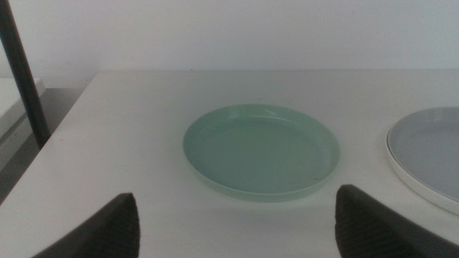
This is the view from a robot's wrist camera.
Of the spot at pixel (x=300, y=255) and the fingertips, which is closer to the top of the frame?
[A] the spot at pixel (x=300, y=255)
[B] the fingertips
B
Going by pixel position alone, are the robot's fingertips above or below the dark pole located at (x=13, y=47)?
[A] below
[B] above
A
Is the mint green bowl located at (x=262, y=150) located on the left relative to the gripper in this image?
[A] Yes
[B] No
B
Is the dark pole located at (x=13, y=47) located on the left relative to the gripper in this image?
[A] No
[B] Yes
B
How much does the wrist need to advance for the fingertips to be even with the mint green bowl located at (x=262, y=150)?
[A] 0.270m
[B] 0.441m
A
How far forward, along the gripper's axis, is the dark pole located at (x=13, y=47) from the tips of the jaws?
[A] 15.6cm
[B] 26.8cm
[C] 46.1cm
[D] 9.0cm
B
